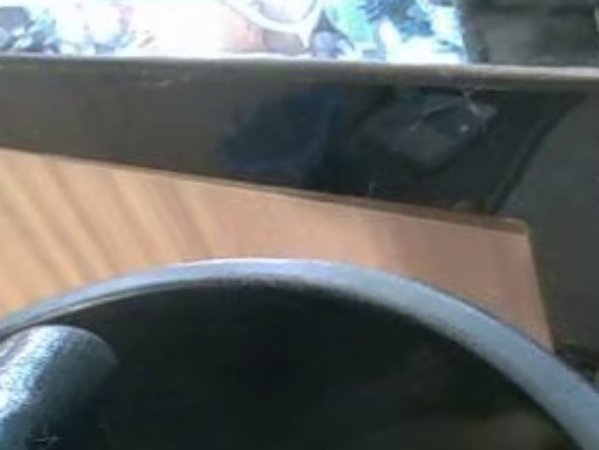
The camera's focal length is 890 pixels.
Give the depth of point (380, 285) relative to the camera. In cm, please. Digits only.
21.7
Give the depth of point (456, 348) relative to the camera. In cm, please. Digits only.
19.6
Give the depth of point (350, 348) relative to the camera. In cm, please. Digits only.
23.3
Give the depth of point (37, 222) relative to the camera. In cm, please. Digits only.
91.9
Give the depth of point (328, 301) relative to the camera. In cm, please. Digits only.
22.8
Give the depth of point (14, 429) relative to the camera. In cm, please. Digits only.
7.6
